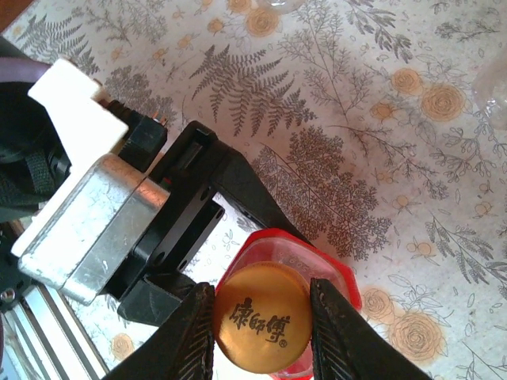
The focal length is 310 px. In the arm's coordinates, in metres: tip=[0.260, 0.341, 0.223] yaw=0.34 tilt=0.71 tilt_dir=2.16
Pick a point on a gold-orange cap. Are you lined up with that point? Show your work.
Gold-orange cap: at (263, 309)
Spot straight below the gripper: (261, 296)
Error right in the picture: about 0.002 m
Error up in the picture: about -0.003 m
Picture right, in the arm's axes = (cos(yaw), sin(yaw)) = (cos(0.34), sin(0.34)) = (0.943, 0.333)
Picture up, in the arm's axes = (-sin(yaw), cos(yaw)) = (-0.333, 0.943)
Move = error right * picture right + error up * picture up = 0.002 * (0.943, 0.333) + (-0.003) * (-0.333, 0.943) = (0.003, -0.002) m
Target = tip + move = (0.260, 0.341) + (0.003, -0.002) = (0.263, 0.339) m
Length of the move = sqrt(0.003^2 + (-0.002)^2) = 0.004 m
Lined up (within 0.02 m)? 0.004 < 0.02, so yes
